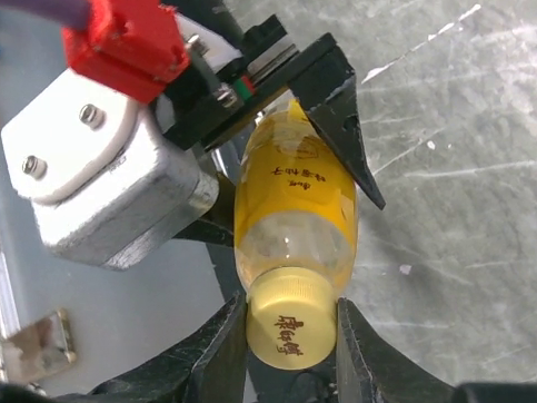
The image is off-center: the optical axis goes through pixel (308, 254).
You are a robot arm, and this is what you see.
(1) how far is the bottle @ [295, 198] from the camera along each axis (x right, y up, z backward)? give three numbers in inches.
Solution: (-0.2, 0.9, -6.7)
